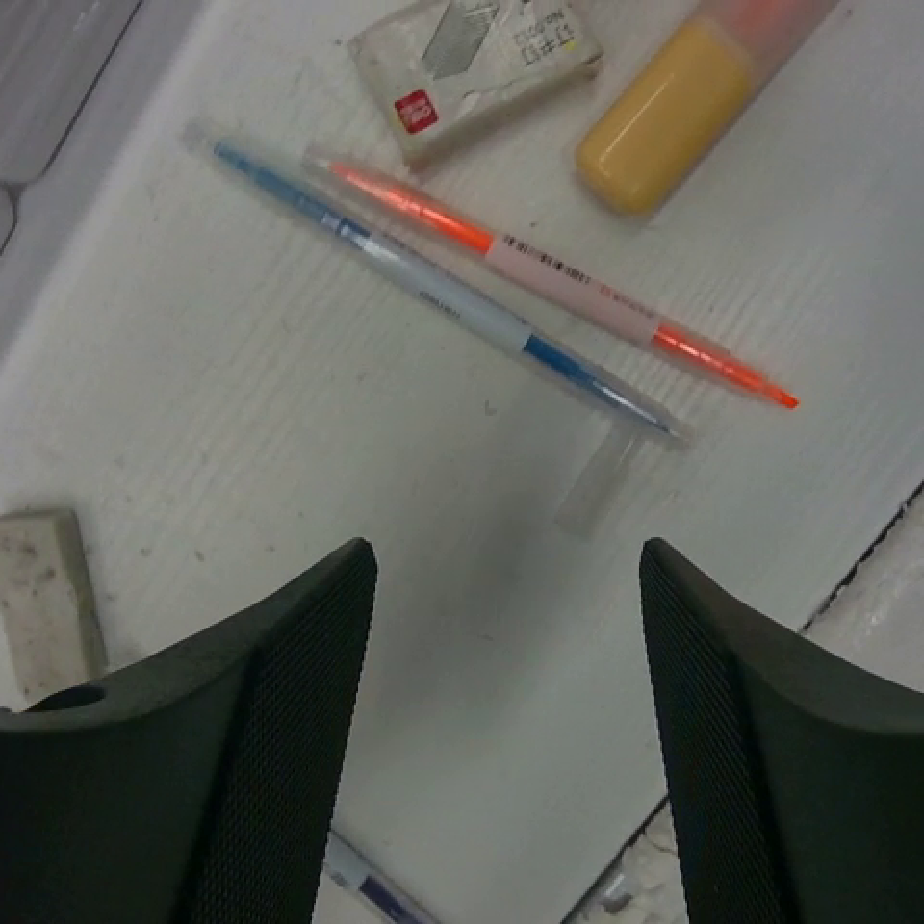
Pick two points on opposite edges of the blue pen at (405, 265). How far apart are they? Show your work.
Actual span ≈ 15.1 cm
Endpoints: (189, 127), (673, 438)
Apparent span = √((673 - 189)² + (438 - 127)²) = 575 px
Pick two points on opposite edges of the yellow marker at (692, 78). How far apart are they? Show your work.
Actual span ≈ 2.3 cm
Endpoints: (661, 51), (735, 115)
Apparent span = √((735 - 661)² + (115 - 51)²) = 98 px
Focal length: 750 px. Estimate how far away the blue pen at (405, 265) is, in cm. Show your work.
Depth = focal length × actual span / apparent span = 750 × 15.1 / 575 = 19.7 cm
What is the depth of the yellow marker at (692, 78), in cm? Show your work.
Depth = focal length × actual span / apparent span = 750 × 2.3 / 98 = 17.6 cm
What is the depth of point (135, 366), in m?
0.203
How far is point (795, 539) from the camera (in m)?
0.217
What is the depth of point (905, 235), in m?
0.199
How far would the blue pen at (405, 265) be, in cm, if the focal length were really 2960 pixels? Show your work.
Depth = focal length × actual span / apparent span = 2960 × 15.1 / 575 = 77.7 cm
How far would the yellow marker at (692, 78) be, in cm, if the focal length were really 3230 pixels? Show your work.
Depth = focal length × actual span / apparent span = 3230 × 2.3 / 98 = 75.8 cm
